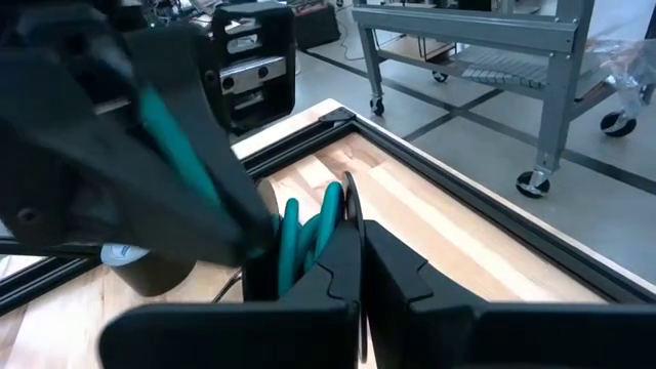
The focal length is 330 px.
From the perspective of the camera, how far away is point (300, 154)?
2.100 feet

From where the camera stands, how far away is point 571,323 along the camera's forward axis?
34 mm

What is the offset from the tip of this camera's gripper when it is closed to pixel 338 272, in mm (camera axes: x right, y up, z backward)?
(-8, 0, 40)

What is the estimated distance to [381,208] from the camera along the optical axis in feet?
1.56

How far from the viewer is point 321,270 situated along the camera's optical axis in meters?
0.07

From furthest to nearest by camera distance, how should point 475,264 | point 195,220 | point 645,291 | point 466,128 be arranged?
point 466,128, point 475,264, point 645,291, point 195,220

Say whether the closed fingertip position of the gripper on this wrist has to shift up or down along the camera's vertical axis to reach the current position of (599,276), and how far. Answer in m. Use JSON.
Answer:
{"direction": "down", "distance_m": 0.070}

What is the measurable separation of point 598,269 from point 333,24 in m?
4.13

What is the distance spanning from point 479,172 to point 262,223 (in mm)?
1699

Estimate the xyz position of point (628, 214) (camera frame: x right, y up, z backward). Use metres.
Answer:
(1.118, -0.123, -1.213)

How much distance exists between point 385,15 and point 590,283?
1.63m

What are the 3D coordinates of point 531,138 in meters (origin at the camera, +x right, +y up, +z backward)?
(1.049, 0.220, -1.686)

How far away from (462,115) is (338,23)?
294.8 cm

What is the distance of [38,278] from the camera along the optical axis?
550 millimetres

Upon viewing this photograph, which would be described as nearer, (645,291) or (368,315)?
(368,315)

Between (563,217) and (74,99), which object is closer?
(74,99)

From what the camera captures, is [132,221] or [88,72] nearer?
[132,221]

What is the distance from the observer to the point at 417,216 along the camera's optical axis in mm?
445

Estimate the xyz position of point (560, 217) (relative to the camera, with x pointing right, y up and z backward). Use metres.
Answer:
(0.912, -0.141, -1.282)

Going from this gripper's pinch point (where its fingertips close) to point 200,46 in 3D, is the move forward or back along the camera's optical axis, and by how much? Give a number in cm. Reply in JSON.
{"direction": "forward", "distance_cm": 2.8}

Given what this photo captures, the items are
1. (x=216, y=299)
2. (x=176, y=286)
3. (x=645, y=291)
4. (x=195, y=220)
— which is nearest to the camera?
(x=195, y=220)

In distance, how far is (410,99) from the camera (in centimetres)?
237.5

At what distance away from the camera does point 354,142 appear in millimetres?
631

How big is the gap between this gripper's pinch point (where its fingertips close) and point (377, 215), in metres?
0.36

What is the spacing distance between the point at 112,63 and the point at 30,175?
0.135ft

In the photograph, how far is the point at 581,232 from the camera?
120.8 cm

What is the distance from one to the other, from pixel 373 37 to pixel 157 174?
212.0cm
